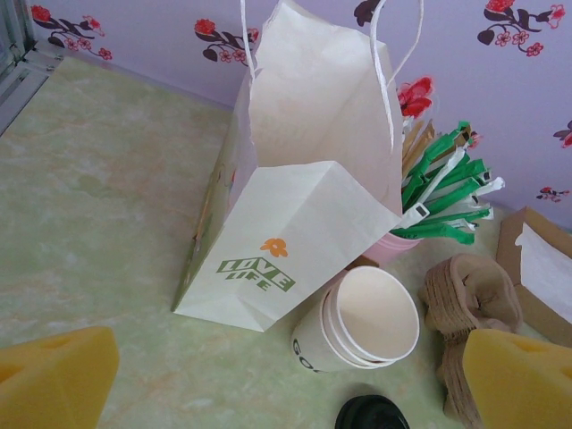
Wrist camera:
<question>Would you agree or disagree that, from the camera's view, the cup is not on the gripper's left?</question>
<answer>Agree.</answer>
<question>To look directly at the cup, should a person facing the camera head-on turn right or left?</question>
<answer>Left.</answer>
